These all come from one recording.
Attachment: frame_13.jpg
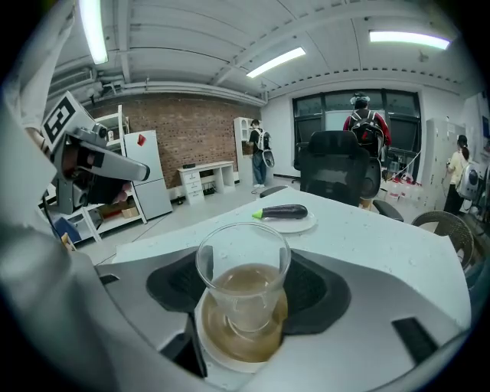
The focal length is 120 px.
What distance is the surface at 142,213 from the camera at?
about 1.631 m
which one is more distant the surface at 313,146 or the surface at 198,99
the surface at 198,99
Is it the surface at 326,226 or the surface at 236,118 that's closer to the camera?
the surface at 326,226
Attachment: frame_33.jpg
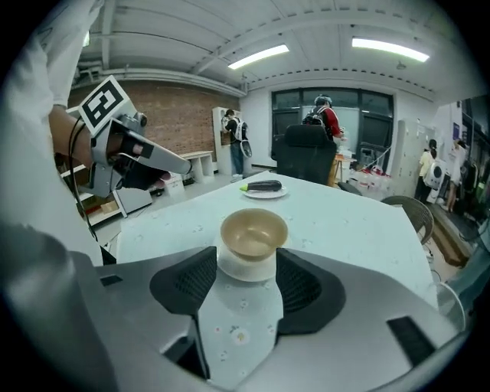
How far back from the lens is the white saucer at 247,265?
about 0.173 m
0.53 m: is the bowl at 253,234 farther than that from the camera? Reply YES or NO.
NO
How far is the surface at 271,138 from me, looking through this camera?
about 3.557 m
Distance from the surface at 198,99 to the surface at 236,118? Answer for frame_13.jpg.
about 1.139 m
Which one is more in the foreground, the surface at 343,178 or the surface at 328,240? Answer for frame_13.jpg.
the surface at 328,240
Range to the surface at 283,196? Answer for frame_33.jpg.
about 0.407 m
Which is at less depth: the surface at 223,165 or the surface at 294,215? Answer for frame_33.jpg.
the surface at 294,215
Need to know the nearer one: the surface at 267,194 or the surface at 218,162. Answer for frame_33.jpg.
the surface at 267,194
